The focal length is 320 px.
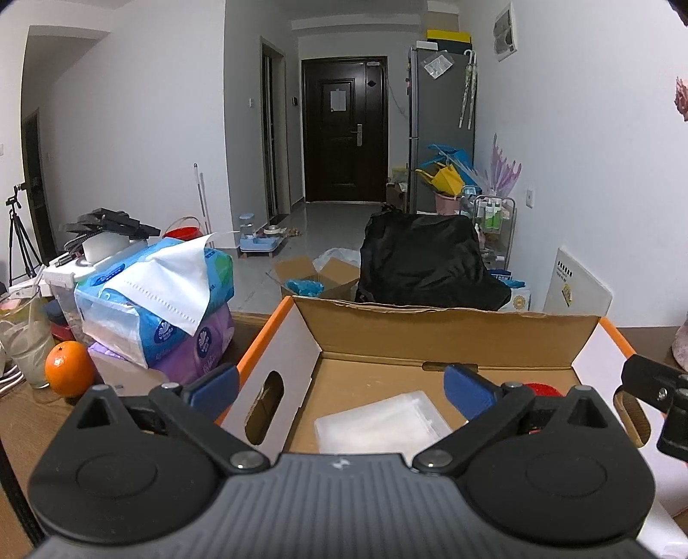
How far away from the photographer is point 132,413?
78 mm

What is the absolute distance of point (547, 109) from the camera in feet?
3.540

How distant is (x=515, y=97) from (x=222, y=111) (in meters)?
1.995

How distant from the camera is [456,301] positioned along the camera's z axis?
46.22 inches

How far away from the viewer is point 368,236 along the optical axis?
47.86 inches

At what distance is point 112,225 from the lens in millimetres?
255

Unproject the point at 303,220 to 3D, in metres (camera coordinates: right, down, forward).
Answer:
(-0.436, -0.740, 3.524)

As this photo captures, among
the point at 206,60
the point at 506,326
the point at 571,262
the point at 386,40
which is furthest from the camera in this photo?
the point at 386,40

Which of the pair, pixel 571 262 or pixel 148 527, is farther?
pixel 571 262

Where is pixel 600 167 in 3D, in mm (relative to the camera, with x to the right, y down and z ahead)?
(871, -405, 770)

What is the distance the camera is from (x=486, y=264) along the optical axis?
5.653ft

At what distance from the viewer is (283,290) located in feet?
5.246

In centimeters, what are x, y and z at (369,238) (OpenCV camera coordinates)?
(10.2, -18.3, 122.1)

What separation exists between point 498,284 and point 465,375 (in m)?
1.050

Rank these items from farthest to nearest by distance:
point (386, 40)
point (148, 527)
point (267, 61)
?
point (386, 40), point (267, 61), point (148, 527)

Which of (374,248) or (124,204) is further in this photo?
(124,204)

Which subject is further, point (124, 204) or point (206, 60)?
point (124, 204)

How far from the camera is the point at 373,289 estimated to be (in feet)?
3.699

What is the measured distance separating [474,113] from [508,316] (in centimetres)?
260.1

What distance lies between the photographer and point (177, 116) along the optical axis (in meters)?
2.044

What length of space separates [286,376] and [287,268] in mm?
1528

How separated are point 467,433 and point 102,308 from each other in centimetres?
25.5

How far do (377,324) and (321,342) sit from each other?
0.059m
